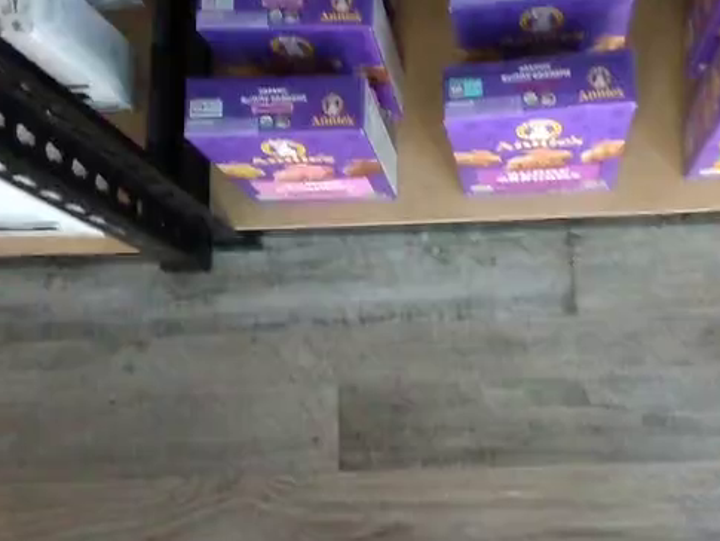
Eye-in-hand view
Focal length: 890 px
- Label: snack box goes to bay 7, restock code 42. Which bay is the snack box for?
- The snack box goes to bay 7.
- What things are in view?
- There are purple Annie's boxes, white packages, shelving with a black metal frame, and a grey wood-look floor.
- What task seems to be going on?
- Picking or stocking shelf items
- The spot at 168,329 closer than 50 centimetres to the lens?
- No
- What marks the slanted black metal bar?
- It has a row of evenly spaced holes along it.
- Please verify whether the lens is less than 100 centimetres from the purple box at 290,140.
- Yes
